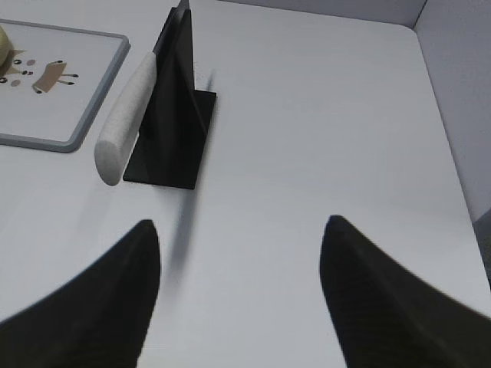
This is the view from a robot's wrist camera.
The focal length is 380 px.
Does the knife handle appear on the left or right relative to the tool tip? left
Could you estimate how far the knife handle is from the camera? about 26.9 cm
